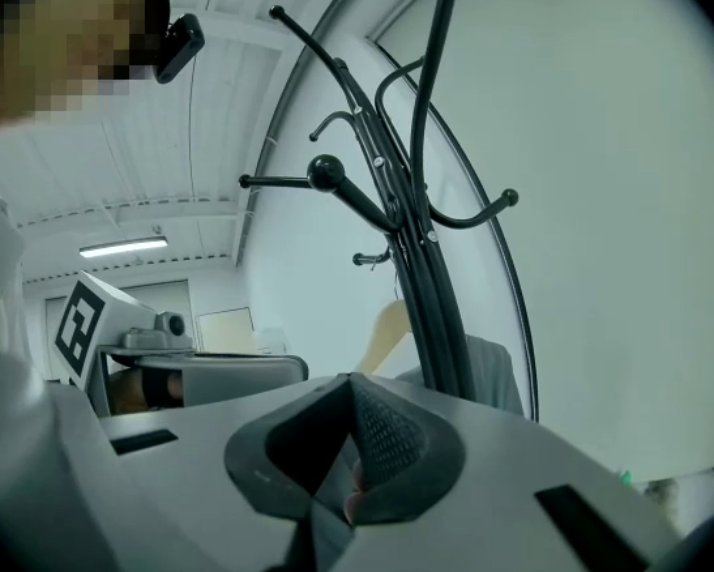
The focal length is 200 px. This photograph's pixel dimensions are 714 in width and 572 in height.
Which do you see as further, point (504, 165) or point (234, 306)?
point (234, 306)

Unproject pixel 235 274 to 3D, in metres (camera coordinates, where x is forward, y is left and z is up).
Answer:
(3.390, 2.320, 0.195)

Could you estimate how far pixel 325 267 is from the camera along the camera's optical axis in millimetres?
934

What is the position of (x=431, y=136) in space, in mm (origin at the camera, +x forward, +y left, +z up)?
(501, -237, 461)

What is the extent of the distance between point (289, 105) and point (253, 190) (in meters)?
1.004

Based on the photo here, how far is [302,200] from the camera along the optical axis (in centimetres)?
104.7

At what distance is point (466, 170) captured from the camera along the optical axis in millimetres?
495

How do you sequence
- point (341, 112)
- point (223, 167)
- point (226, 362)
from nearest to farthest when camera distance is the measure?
point (226, 362), point (341, 112), point (223, 167)

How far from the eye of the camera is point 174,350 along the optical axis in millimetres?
110

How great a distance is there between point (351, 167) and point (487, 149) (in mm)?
473

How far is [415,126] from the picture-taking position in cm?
14.8

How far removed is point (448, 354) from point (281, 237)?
4.792 ft

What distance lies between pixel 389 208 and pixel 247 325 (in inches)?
144.33

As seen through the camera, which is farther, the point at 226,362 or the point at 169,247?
the point at 169,247

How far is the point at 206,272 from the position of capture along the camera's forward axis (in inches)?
123.69

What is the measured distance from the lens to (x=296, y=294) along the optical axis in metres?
1.283

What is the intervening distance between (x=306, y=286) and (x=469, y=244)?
2.978 ft

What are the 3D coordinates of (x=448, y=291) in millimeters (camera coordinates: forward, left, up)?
(183, -88, -6)

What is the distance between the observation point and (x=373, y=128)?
0.201 m

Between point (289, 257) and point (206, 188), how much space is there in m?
1.444

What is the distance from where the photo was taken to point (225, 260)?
335.0 cm

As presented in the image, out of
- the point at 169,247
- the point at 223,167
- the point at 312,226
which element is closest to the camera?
the point at 312,226

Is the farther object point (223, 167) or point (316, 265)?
point (223, 167)
